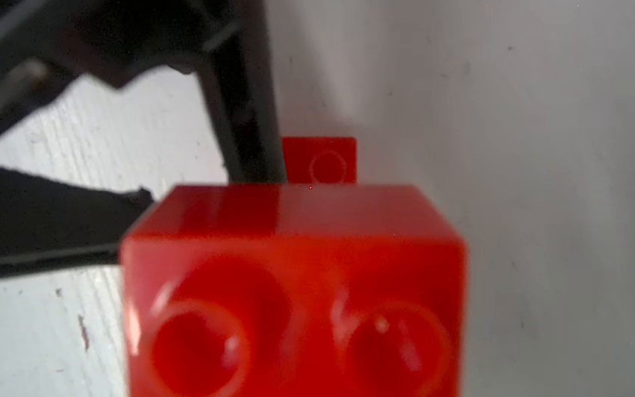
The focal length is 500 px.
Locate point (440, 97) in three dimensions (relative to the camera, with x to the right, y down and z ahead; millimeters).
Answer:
(35, -27, 144)

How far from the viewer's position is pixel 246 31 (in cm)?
6.3

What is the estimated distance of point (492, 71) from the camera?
14.4cm

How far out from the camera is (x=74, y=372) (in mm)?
151

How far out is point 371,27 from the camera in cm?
14.1

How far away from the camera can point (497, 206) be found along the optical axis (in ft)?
0.488

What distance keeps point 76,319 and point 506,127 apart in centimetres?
13.6

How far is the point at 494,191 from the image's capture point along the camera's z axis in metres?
0.148

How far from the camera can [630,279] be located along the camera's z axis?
0.502ft

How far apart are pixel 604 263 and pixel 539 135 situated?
3.9 cm

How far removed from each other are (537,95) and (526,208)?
30 millimetres

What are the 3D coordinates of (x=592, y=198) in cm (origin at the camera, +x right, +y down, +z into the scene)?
(7.7, -0.1, 15.0)

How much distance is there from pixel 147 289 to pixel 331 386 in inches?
0.92

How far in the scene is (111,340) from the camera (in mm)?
150

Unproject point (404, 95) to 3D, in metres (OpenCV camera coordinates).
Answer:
(0.024, -0.028, 0.144)

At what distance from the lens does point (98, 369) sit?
0.151 m
